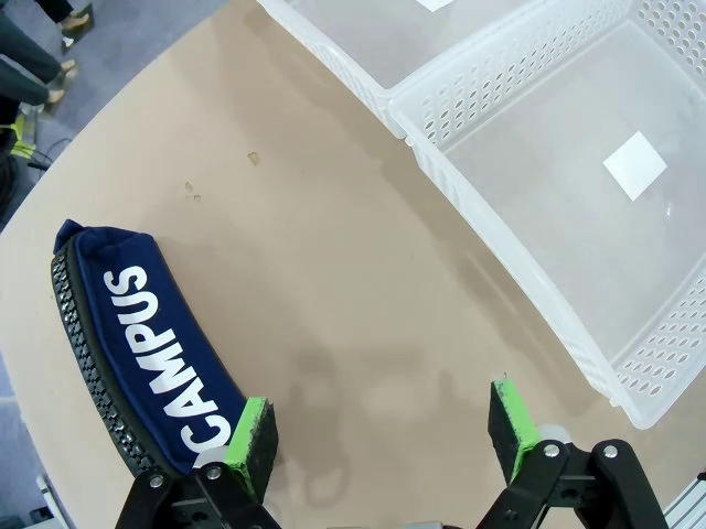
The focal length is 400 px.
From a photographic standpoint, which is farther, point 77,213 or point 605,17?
point 77,213

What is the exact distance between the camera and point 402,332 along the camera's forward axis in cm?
24.8

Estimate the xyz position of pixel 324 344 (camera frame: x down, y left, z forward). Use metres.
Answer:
(0.049, 0.018, 0.256)

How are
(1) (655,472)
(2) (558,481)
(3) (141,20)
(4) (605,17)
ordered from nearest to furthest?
1. (2) (558,481)
2. (1) (655,472)
3. (4) (605,17)
4. (3) (141,20)

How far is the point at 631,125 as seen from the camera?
236 mm

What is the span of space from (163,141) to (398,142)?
0.664ft

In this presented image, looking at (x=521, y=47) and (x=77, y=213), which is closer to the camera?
(x=521, y=47)

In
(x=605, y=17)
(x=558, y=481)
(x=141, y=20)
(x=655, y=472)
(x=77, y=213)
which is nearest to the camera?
(x=558, y=481)

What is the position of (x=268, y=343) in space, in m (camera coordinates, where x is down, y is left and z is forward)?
(0.050, 0.056, 0.263)

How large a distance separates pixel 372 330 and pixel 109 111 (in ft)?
1.112

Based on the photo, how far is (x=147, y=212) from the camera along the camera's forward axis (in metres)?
0.301

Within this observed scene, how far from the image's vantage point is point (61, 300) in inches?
7.81

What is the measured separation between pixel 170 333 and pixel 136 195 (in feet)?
0.438

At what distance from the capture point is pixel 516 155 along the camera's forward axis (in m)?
0.249

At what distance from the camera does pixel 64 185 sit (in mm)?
332

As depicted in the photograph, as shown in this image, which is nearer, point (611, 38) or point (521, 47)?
point (521, 47)

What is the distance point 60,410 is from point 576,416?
43.2 centimetres

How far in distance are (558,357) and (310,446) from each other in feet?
0.564

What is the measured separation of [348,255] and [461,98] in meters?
0.124

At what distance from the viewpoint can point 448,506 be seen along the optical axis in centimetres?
22.4

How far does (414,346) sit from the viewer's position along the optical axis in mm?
245

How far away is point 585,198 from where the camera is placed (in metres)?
0.235

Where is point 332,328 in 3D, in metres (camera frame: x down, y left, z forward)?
(0.038, 0.013, 0.257)
